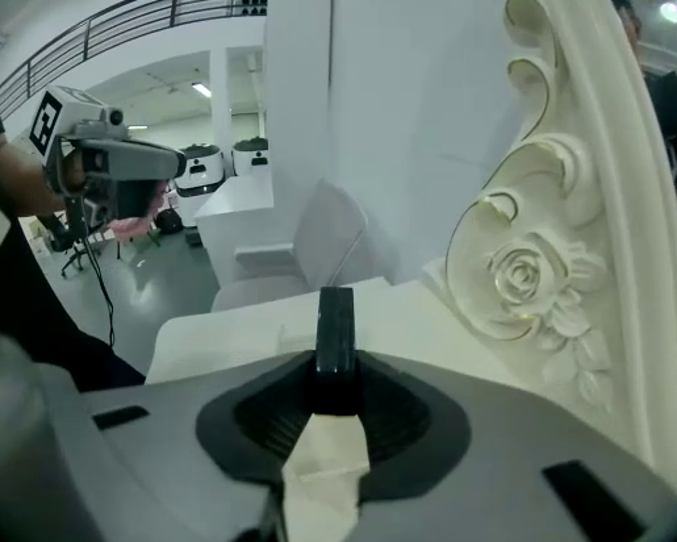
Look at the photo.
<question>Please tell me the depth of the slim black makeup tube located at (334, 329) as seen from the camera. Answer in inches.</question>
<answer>4.1 in</answer>
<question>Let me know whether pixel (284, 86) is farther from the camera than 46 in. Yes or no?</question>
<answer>no</answer>
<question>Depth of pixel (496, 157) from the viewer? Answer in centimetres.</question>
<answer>18.1 cm</answer>
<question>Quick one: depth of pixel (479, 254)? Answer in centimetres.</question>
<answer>17.1 cm</answer>
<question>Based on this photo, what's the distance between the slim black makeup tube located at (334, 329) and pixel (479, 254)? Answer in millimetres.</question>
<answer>162 mm</answer>
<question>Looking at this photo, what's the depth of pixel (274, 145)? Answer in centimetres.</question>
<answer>67.3 cm</answer>
